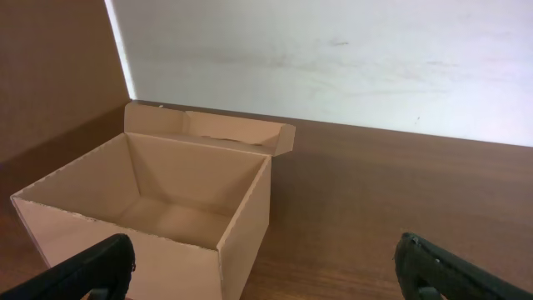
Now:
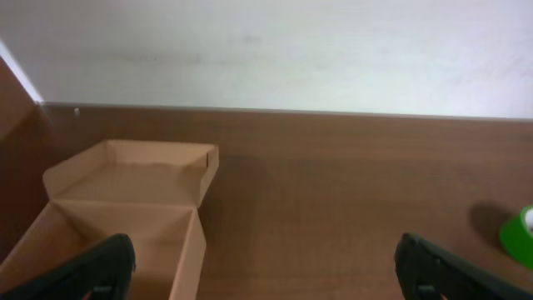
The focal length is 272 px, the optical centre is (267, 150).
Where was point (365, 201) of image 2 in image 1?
[473, 216]
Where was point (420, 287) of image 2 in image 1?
on the gripper
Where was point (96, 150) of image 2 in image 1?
[174, 113]
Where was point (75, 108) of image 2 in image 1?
[160, 105]
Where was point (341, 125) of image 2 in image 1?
[429, 145]
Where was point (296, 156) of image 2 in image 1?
[377, 163]
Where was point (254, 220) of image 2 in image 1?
[327, 211]
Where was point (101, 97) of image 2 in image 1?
[184, 99]
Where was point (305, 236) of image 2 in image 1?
[393, 238]
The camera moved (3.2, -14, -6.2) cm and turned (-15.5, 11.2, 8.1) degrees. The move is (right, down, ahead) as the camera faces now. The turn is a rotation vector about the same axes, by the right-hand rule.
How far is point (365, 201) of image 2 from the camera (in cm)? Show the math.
Same point in image 1: (473, 216)
Lens distortion: small
Corrected for the turn = (473, 216) rotated by (15.5, -11.2, -8.1) degrees = (399, 116)
Parallax in y = 116 - 201 = -85 px
Pixels from centre = 116 - 150 = -34 px
Depth = (focal length · move down - pixels from centre · move ahead) / parallax = (272 · (-14) - (-34) · (-6.2)) / (-85) = (-3808 - 210.8) / (-85) = -4018.8 / (-85) = 47.3 cm
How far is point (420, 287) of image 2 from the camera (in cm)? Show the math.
Same point in image 1: it moves with the camera, so can't triangulate
Estimated depth ≈ 8.2 cm
